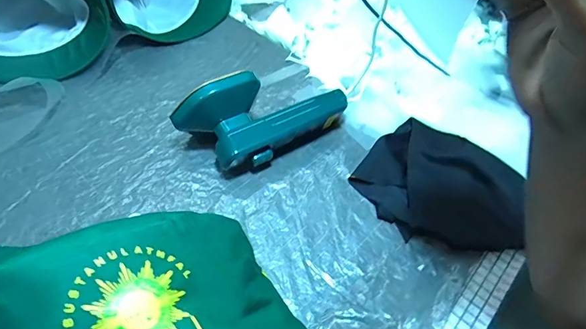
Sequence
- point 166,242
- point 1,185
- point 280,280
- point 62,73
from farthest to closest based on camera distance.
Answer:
point 62,73, point 1,185, point 280,280, point 166,242

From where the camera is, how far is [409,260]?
1.193 feet

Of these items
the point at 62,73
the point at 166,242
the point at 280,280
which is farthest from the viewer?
the point at 62,73

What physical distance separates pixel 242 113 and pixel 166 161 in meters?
0.096

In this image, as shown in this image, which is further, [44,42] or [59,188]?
[44,42]

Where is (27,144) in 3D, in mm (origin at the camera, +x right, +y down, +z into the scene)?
(-282, -21, 423)

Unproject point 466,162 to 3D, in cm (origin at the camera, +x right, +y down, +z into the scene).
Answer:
(18.7, -0.2, 42.5)

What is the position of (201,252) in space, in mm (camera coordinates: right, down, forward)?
(-42, 41, 184)

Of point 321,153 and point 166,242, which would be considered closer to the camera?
point 166,242

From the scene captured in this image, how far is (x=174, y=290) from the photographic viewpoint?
16.6 cm

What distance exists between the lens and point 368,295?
0.339 m

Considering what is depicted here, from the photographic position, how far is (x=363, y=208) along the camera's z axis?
40.1 cm

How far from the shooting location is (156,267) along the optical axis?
0.546 ft

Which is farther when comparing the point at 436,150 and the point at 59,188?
the point at 436,150

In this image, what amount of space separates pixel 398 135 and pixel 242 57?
247mm

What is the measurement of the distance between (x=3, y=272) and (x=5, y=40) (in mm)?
495

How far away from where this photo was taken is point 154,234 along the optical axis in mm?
176

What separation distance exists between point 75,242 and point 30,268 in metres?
0.018

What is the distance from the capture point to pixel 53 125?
44.5cm

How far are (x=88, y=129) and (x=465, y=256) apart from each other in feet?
1.366

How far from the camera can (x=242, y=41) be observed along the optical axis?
1.907 ft

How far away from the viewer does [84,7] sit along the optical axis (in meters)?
0.519

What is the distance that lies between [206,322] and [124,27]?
46.4 cm
